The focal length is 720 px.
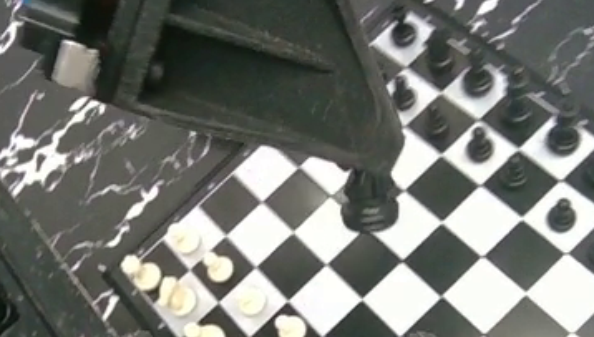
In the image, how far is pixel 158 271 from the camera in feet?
1.490

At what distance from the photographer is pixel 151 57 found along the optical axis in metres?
0.164

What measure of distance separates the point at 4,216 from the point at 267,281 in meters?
0.233

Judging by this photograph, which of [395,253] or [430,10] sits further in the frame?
[430,10]

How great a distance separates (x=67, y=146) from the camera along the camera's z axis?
1.815ft

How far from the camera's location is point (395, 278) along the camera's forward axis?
411mm

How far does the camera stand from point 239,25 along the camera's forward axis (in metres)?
0.176

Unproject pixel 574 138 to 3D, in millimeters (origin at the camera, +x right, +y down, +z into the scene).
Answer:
(158, -16, 415)

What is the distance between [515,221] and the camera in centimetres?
40.8

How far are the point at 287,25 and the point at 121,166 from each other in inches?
14.57

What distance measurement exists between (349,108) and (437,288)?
23.1 centimetres

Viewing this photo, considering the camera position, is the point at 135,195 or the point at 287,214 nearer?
the point at 287,214

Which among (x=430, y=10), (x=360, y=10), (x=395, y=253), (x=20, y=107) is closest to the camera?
(x=395, y=253)

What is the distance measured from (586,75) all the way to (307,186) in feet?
0.613

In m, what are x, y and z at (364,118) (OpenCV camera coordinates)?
(0.018, -0.013, 0.198)

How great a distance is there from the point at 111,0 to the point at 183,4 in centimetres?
1.7

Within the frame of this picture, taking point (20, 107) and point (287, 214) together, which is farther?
point (20, 107)

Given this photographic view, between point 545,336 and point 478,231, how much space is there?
0.229ft

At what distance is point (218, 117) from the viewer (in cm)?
18.0

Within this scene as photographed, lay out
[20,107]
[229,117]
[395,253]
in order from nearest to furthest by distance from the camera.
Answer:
[229,117] → [395,253] → [20,107]

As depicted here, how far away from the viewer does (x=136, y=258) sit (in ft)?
1.444

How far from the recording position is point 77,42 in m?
0.152

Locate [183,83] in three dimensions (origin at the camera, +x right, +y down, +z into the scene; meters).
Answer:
(-0.027, -0.020, 0.175)
